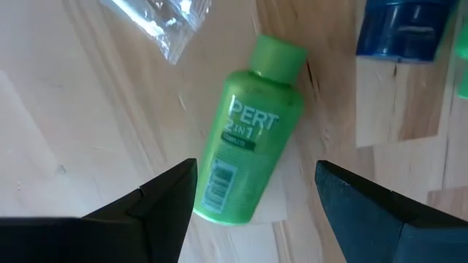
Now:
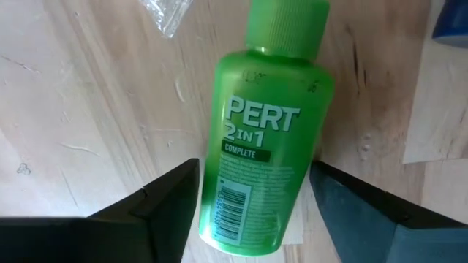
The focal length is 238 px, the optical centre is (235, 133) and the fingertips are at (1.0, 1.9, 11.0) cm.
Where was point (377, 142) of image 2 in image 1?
[334, 133]
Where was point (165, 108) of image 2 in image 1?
[171, 114]
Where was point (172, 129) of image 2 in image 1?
[177, 130]
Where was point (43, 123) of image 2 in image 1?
[77, 133]
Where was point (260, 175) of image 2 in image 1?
[245, 160]
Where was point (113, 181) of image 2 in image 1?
[130, 173]
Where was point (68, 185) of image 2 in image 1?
[94, 179]
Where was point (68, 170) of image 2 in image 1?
[95, 167]
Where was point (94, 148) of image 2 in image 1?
[116, 150]
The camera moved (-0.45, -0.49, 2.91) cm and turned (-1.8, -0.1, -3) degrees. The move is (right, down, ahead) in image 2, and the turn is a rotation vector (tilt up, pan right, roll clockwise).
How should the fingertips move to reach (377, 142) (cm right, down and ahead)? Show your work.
Match in image 1: (334, 133)
Lens distortion: small
With the camera's turn undone = (334, 133) rotated by (1.8, 0.1, 3) degrees = (335, 131)
Shift in x = 335 - 377 = -42 px
Pixels from centre = 335 - 235 = 100 px
Depth = (focal length × move right - pixels from centre × move ahead) / shift = (238 × (-0.45) - 100 × 2.91) / (-42) = (-107.1 - 291) / (-42) = -398.1 / (-42) = 9.5 cm
Right of the camera = (x - centre x) × depth / focal length = (377 - 235) × 9.5 / 238 = 5.7 cm
Down from the camera = (y - centre y) × depth / focal length = (142 - 133) × 9.5 / 238 = 0.4 cm
From the fingertips = (right, down, depth) - fingertips = (5.7, 0.4, 9.5) - (1.0, 1.9, 11.0) = (4.7, -1.5, -1.5) cm
Between the fingers? no
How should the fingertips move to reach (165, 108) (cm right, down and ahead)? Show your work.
Match in image 1: (171, 114)
Lens distortion: small
With the camera's turn undone = (171, 114) rotated by (1.8, 0.1, 3) degrees = (173, 103)
Shift in x = 173 - 165 = 8 px, too small to triangulate
Estimated depth ≈ 9.2 cm
Right of the camera = (x - centre x) × depth / focal length = (165 - 235) × 9.2 / 238 = -2.7 cm
Down from the camera = (y - centre y) × depth / focal length = (108 - 133) × 9.2 / 238 = -1.0 cm
From the fingertips = (right, down, depth) - fingertips = (-2.7, -1.0, 9.2) - (1.0, 1.9, 11.0) = (-3.7, -2.9, -1.8) cm
Between the fingers? no
